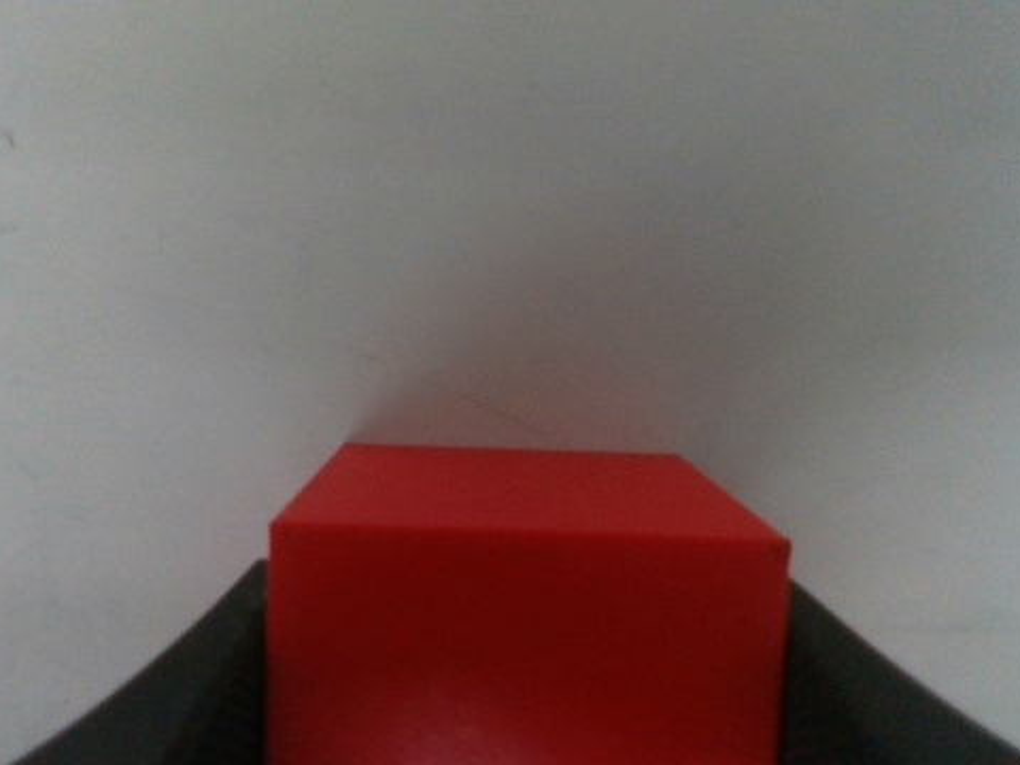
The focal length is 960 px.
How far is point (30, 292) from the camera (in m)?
0.132
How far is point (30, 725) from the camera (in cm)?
13.7
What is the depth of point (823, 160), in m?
0.133
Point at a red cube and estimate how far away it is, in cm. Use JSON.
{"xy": [528, 596], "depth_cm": 9.3}
